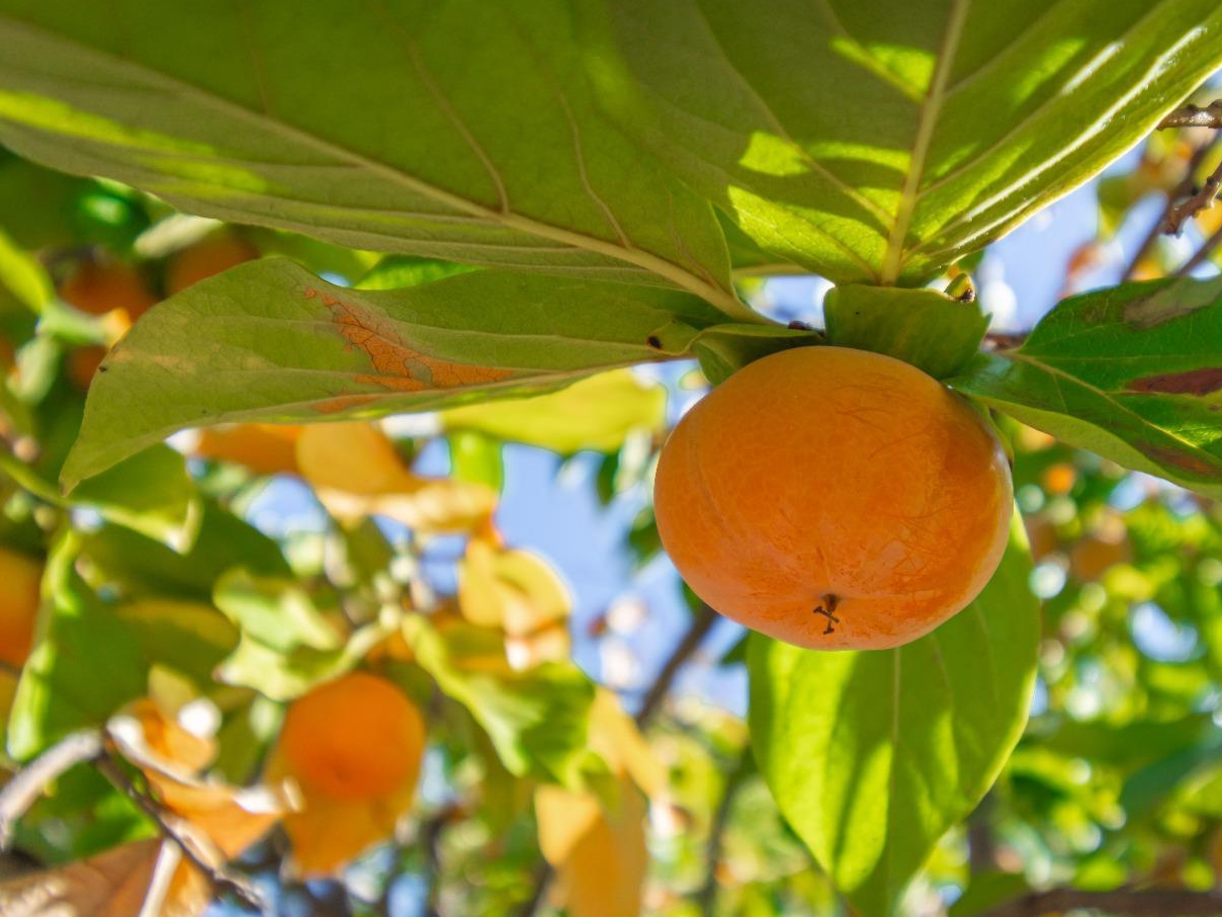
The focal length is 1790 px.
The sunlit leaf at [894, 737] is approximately 0.068 metres in width.
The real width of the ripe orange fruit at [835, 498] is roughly 0.067 metres.
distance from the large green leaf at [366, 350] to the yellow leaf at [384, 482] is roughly 0.206 metres
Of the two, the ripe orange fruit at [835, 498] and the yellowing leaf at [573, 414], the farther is the yellowing leaf.
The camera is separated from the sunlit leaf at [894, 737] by 0.440 metres.
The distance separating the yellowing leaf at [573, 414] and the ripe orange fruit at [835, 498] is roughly 0.257 metres.
